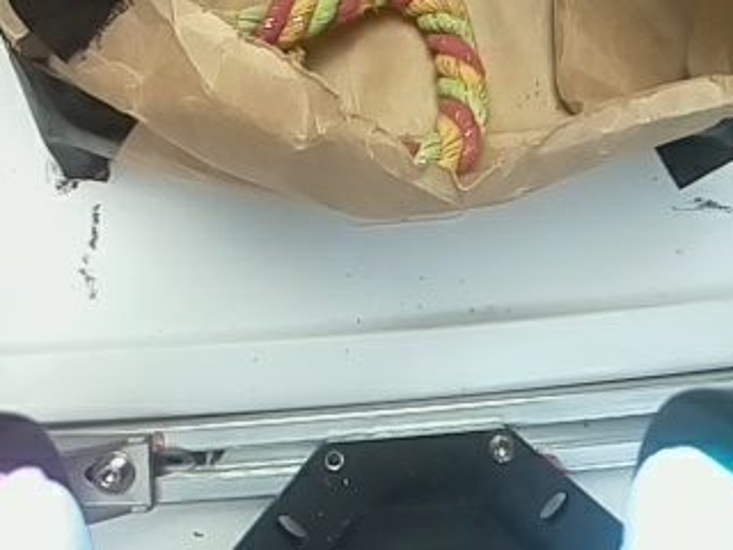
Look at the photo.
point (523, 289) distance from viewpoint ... 29.0 centimetres
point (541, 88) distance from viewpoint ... 28.5 centimetres
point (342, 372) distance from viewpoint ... 28.9 centimetres
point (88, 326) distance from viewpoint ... 28.8 centimetres
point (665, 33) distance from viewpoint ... 28.3 centimetres
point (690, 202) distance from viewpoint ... 29.2 centimetres
